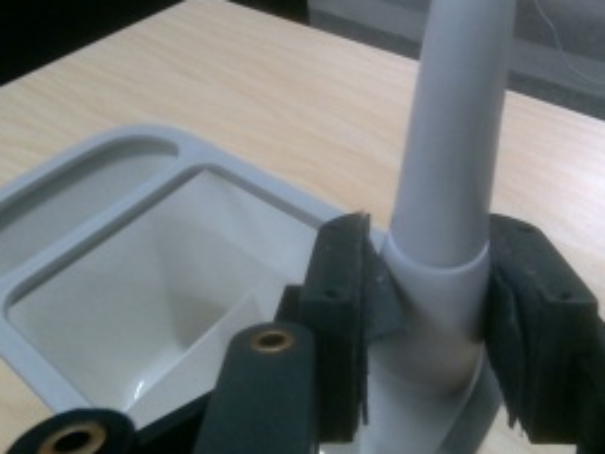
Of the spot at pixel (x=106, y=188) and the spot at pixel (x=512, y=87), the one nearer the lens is the spot at pixel (x=106, y=188).
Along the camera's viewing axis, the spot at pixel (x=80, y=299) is 6 inches out.
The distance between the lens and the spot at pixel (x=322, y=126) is 14 inches.
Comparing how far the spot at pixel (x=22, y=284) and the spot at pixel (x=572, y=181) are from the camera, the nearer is the spot at pixel (x=22, y=284).
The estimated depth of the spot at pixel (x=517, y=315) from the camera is 3 inches.
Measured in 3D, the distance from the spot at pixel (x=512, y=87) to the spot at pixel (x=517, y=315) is 66 inches.
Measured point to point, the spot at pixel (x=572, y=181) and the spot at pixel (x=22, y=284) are 11 inches apart.
